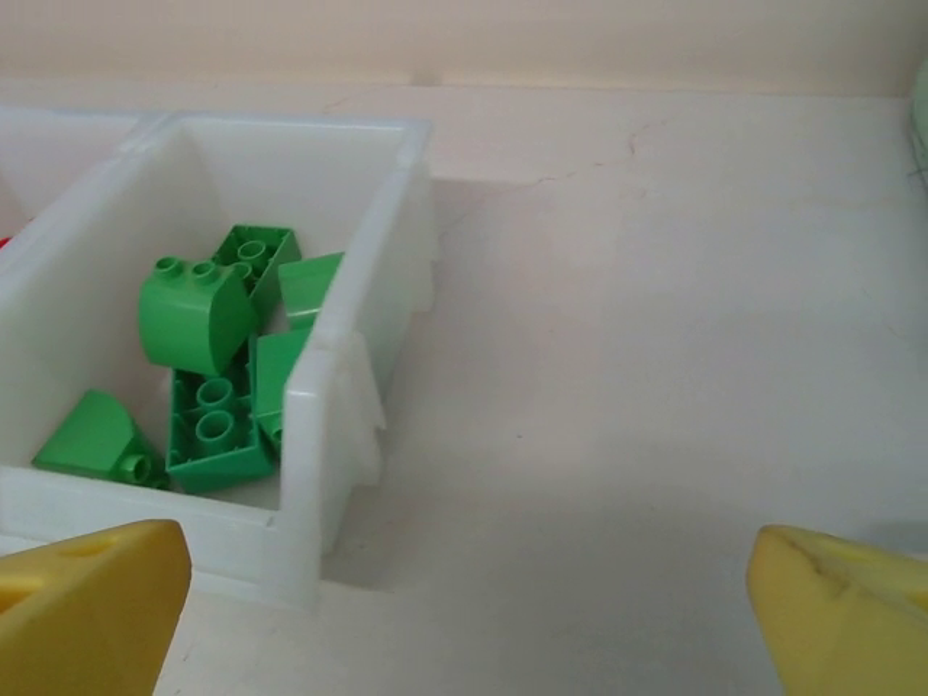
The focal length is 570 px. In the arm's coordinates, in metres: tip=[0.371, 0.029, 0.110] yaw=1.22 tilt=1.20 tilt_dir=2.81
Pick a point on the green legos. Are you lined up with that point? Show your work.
Green legos: pixel (218, 363)
Where the gripper would land if it went straight down: (485, 688)
Gap right in the picture ~ -0.098 m
Gap up in the picture ~ 0.102 m
Picture right, in the arm's axes = (cos(yaw), sin(yaw)) = (cos(1.22), sin(1.22)) = (0.344, 0.939)
Picture up, in the arm's axes = (-sin(yaw), cos(yaw)) = (-0.939, 0.344)
Move = gap right * picture right + gap up * picture up = -0.098 * (0.344, 0.939) + 0.102 * (-0.939, 0.344) = (-0.129, -0.057) m
Goal = tip + move = (0.371, 0.029) + (-0.129, -0.057) = (0.242, -0.028) m
Distance to move = sqrt((-0.129)**2 + (-0.057)**2) = 0.141 m
Lined up (within 0.02 m)? 0.141 >= 0.02, so no
